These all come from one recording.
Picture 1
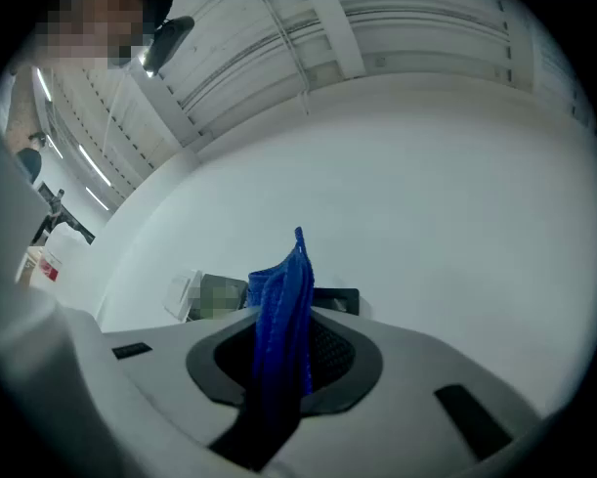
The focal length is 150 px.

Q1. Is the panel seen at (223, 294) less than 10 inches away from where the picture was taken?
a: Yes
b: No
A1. a

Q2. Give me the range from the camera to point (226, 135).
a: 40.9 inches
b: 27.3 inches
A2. a

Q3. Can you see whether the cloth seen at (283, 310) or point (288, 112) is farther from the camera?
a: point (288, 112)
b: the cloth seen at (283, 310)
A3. a

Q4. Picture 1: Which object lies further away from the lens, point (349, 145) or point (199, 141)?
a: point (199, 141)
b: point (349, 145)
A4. a

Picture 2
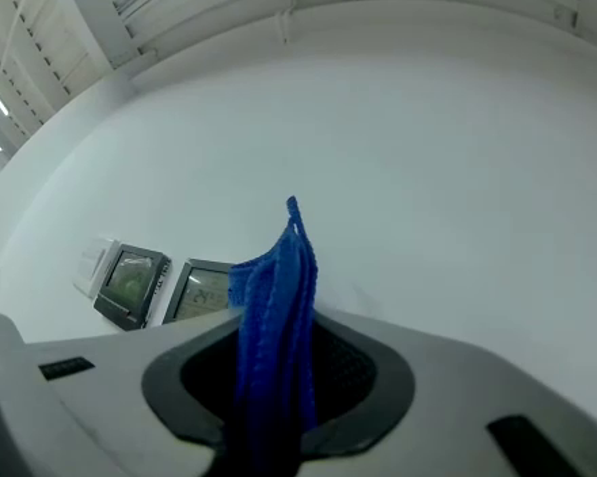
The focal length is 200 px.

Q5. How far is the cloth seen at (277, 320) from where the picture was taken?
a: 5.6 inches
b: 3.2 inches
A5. b

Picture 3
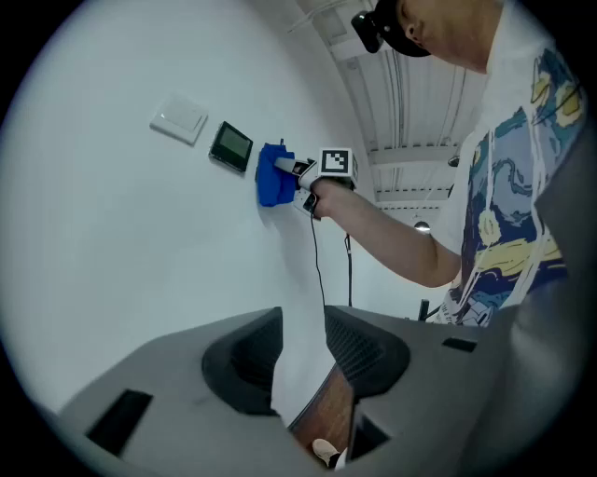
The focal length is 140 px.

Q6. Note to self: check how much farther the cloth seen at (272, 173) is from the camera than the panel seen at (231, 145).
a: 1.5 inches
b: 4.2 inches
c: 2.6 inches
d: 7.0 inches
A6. c

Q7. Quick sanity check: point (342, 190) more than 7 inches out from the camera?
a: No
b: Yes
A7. b

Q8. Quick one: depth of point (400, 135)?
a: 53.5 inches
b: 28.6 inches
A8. a

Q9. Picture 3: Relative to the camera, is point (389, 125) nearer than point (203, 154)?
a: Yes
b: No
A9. b

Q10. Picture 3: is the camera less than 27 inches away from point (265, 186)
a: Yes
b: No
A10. a

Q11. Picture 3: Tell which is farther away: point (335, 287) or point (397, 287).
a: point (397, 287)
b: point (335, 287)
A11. a

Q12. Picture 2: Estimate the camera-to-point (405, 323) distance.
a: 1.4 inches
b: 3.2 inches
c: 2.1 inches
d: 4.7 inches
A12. d

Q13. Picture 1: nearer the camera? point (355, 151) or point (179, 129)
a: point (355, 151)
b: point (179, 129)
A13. a

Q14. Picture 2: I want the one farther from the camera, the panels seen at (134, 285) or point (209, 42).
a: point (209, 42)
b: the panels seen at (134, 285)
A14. a

